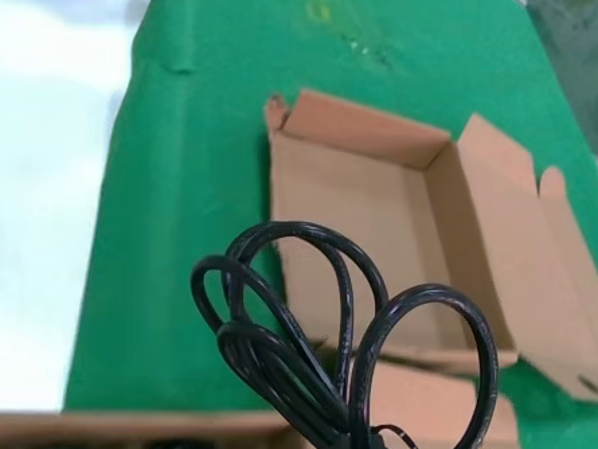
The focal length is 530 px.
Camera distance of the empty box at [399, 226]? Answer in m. 0.524 m.
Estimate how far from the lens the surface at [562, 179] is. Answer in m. 0.671 m.
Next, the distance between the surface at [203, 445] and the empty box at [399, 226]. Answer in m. 0.290 m.
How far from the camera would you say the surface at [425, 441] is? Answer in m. 0.372 m.
